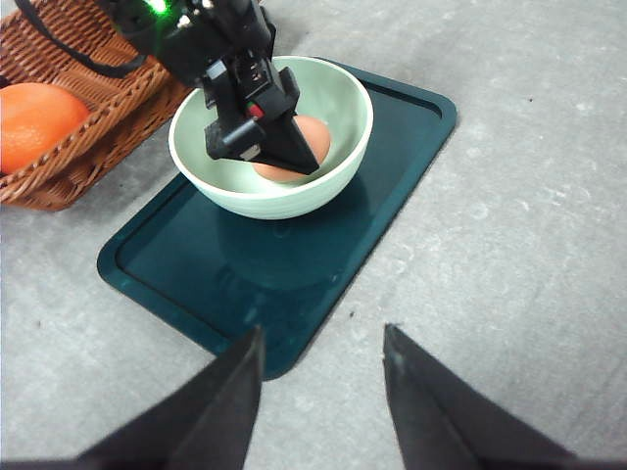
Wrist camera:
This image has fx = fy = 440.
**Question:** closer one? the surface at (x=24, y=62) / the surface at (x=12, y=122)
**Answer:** the surface at (x=12, y=122)

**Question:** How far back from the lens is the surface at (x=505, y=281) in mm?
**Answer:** 281 mm

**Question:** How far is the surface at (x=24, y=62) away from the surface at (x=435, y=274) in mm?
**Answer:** 406 mm

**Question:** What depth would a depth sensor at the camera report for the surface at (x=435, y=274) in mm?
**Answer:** 288 mm

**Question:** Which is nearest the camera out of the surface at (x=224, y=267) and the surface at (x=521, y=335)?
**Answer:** the surface at (x=521, y=335)

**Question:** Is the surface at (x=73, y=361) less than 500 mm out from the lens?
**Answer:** yes

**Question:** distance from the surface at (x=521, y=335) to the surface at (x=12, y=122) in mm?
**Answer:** 361 mm

